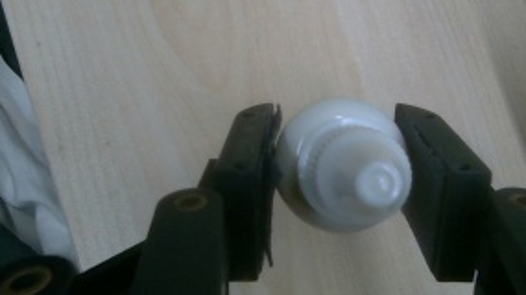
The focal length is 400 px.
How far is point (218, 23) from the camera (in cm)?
13.9
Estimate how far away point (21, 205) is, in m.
0.203
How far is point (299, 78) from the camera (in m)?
0.139
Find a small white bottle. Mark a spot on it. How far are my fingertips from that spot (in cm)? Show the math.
Where the fingertips would meet: pixel (328, 132), depth ≈ 11.2 cm
Small white bottle: pixel (342, 159), depth ≈ 7.5 cm
Forward = object depth − fingertip depth = 7.5 − 11.2 = -3.7 cm
Right of the fingertips ≈ 0.0 cm
Down from the fingertips ≈ 0.3 cm
Total distance = √(forward² + right² + down²) = √((-3.7)² + 0.0² + 0.3²) = 3.7 cm
